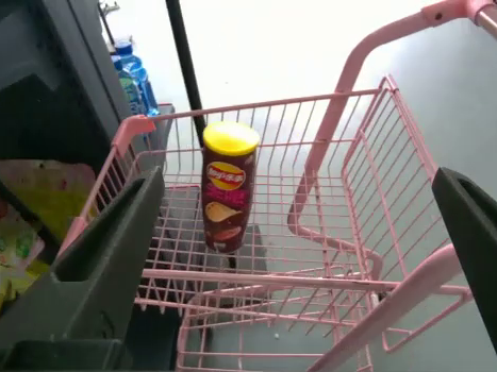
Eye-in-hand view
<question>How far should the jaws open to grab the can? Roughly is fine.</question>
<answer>6 centimetres</answer>
